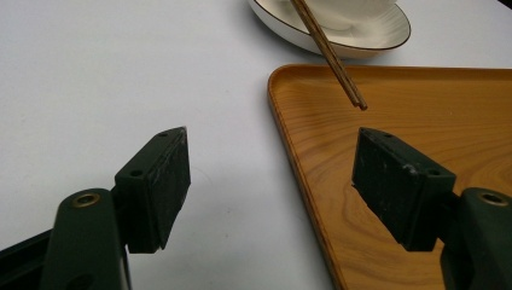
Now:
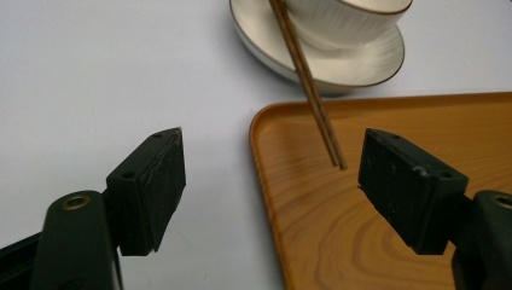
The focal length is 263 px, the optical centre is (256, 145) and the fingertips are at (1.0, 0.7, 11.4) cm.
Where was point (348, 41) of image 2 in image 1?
[356, 15]
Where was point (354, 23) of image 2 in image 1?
out of view
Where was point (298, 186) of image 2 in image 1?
[318, 136]
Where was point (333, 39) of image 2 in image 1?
[343, 13]
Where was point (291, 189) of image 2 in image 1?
[311, 137]
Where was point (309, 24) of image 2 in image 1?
[321, 1]
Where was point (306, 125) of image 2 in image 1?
[321, 86]
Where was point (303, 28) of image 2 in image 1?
[315, 6]
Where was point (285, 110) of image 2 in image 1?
[301, 72]
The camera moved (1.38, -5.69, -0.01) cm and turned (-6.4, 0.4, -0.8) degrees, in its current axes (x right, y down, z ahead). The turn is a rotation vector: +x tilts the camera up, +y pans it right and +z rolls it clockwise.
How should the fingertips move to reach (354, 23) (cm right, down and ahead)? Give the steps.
In image 1: out of view, so can't triangulate
Estimated depth ≈ 20.6 cm
Right of the camera = (x - centre x) * depth / focal length = (354 - 256) * 20.6 / 263 = 7.7 cm
Down from the camera = (y - centre y) * depth / focal length = (23 - 145) * 20.6 / 263 = -9.6 cm
From the fingertips = (right, down, depth) - fingertips = (7.7, -9.6, 20.6) - (1.0, 0.7, 11.4) = (6.7, -10.3, 9.2) cm
Between the fingers? no
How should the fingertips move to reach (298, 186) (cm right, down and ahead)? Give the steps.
In image 1: (318, 136)
Lens distortion: small
Corrected for the turn = (318, 136) rotated by (6.4, -0.4, 0.8) degrees = (317, 107)
Disparity in y = 107 - 186 = -79 px
Pixels from centre = 107 - 145 = -38 px
Depth = (focal length * move down - pixels from centre * move ahead) / disparity = (263 * (-5.69) - (-38) * (-0.01)) / (-79) = (-1496.47 - 0.38) / (-79) = -1496.85 / (-79) = 18.9 cm
Right of the camera = (x - centre x) * depth / focal length = (298 - 256) * 18.9 / 263 = 3.0 cm
Down from the camera = (y - centre y) * depth / focal length = (186 - 145) * 18.9 / 263 = 2.9 cm
From the fingertips = (right, down, depth) - fingertips = (3.0, 2.9, 18.9) - (1.0, 0.7, 11.4) = (2.0, 2.2, 7.5) cm
Between the fingers? no
